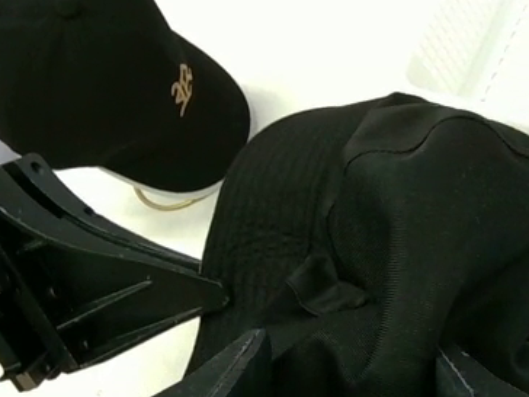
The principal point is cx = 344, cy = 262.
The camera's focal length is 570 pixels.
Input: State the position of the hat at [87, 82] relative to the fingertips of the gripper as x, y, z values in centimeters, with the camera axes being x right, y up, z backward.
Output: (-20.1, 16.2, -30.2)
